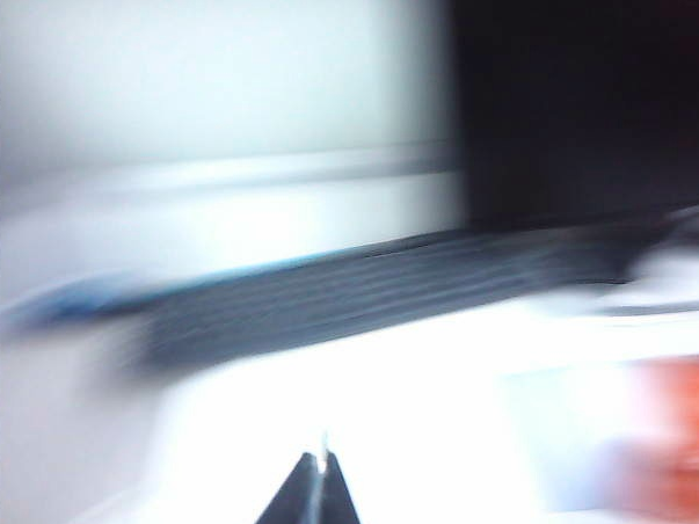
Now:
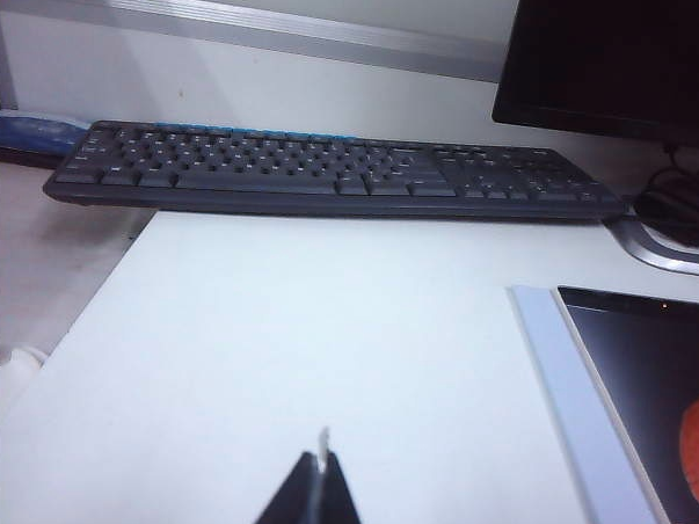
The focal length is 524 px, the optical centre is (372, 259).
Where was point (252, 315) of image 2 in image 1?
[271, 465]
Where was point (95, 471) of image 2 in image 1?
out of view
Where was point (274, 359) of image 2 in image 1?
hidden
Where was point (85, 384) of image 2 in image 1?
out of view
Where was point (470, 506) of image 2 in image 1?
out of view
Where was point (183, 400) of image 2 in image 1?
out of view
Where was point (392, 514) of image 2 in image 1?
out of view
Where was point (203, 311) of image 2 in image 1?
[235, 469]
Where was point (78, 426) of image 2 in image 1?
out of view
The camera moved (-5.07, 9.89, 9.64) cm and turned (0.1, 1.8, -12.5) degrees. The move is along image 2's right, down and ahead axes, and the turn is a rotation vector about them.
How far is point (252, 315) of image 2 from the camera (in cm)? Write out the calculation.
Same point in image 1: (271, 465)
Lens distortion: small
Corrected for the turn = (271, 465) rotated by (-0.1, -1.8, 12.5) degrees = (211, 439)
Parallax in y = 439 - 315 = 124 px
Pixels from centre = 439 - 259 = 180 px
Depth = (focal length * move down - pixels from centre * move ahead) / parallax = (524 * 9.89 - 180 * 9.64) / 124 = (5182.36 - 1735.2) / 124 = 3447.16 / 124 = 27.8 cm
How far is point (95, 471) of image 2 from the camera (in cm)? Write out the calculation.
Same point in image 1: out of view, so can't triangulate
Estimated depth: about 19.4 cm
